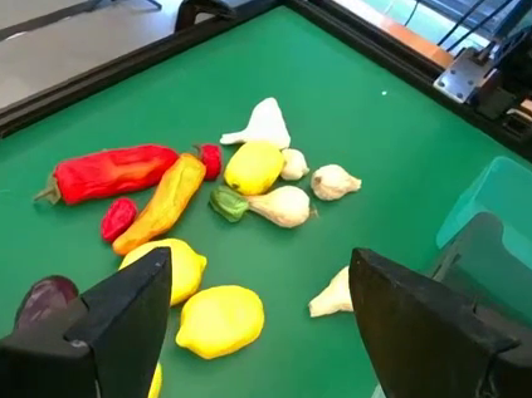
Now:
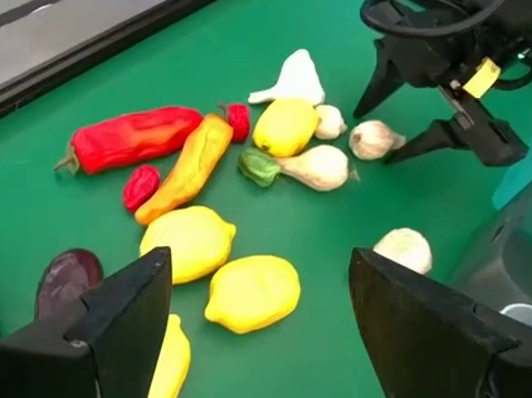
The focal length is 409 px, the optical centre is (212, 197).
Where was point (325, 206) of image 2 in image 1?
[288, 241]
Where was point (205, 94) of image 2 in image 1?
[181, 134]
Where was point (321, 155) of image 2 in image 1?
[285, 194]
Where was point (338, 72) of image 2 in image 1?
[302, 118]
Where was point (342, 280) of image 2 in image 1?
[301, 310]
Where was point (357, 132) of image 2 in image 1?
[318, 175]
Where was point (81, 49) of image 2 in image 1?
[64, 86]
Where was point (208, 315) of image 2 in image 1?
[178, 341]
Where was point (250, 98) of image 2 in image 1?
[222, 139]
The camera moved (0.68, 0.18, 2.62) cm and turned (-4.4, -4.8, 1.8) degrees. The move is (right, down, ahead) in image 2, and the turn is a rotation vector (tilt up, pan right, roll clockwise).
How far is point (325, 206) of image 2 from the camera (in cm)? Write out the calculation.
Match in image 1: (288, 241)
Lens distortion: small
Without the rotation = (288, 241) rotated by (4.4, 4.8, -1.8) degrees = (324, 207)
Parallax in x = 324 - 325 = -1 px, too small to triangulate
Depth ~ 35.8 cm
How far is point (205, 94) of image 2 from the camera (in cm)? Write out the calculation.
Match in image 1: (181, 134)
Lens distortion: small
Without the rotation = (181, 134) rotated by (4.4, 4.8, -1.8) degrees = (213, 102)
Parallax in x = 213 - 205 = 8 px, too small to triangulate
Depth ~ 41.1 cm
